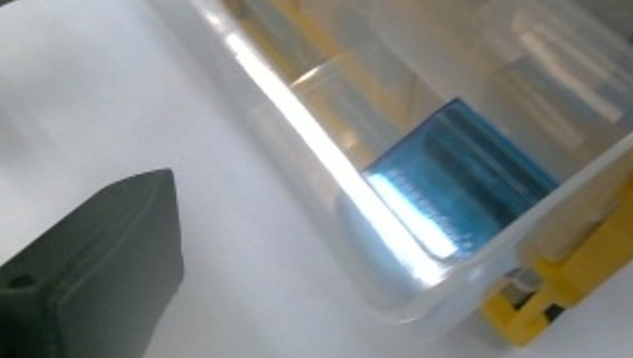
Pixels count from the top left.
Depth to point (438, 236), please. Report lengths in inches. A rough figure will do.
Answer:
6 in
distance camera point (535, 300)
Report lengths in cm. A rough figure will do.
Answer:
28 cm
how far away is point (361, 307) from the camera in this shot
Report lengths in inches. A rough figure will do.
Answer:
15 in
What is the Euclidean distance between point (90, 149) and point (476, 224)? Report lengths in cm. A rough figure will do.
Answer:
40 cm
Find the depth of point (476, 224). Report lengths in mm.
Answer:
153 mm
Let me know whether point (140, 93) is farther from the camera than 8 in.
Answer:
Yes
